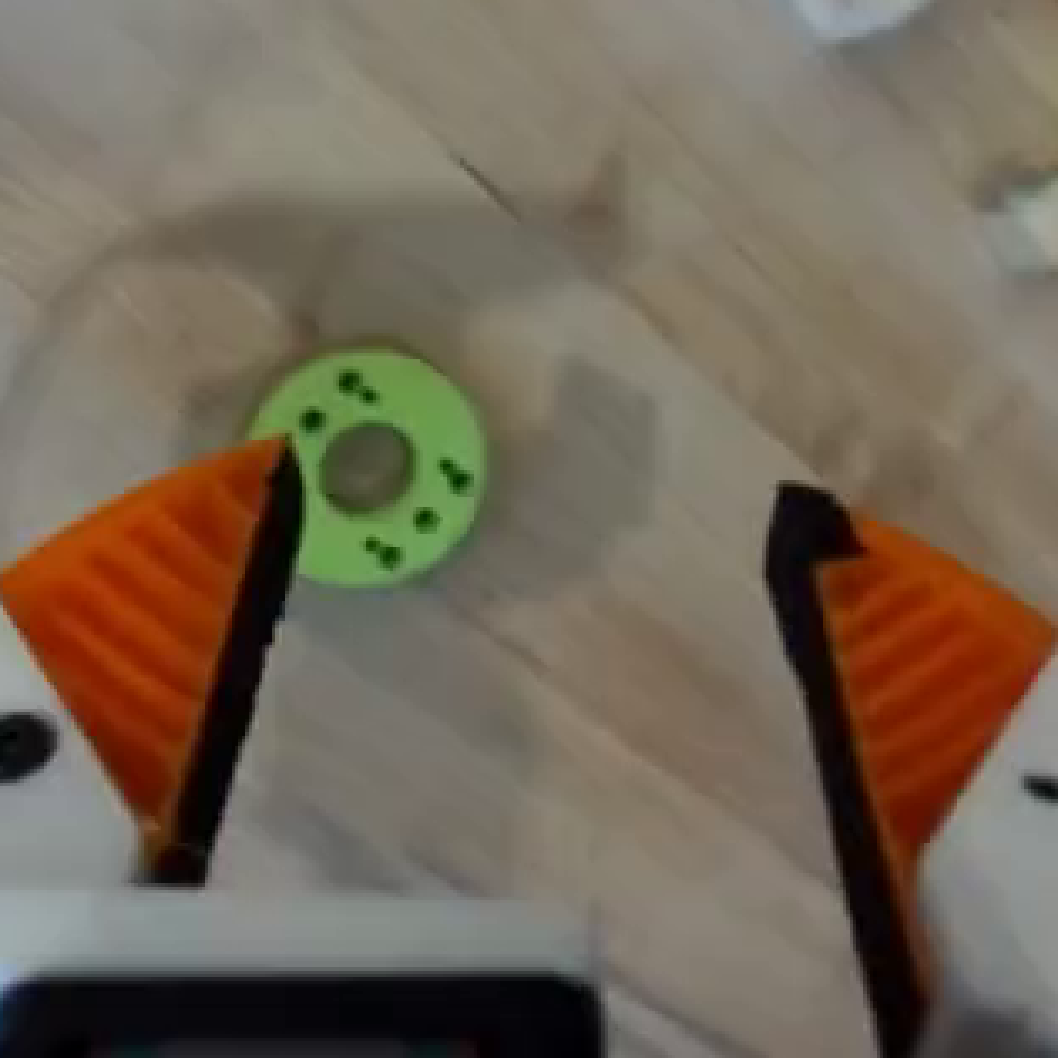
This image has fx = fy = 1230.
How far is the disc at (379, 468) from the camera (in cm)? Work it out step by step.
True span: about 8.7 cm
Edge pixels: (339, 354), (418, 575)
Span in pixels = sqrt((418 - 339)^2 + (575 - 354)^2) = 235 px
Distance = focal length * true span / span in pixels = 1230 * 8.7 / 235 = 45.5 cm
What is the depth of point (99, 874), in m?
0.132
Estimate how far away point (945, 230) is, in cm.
51.3
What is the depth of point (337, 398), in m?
0.443
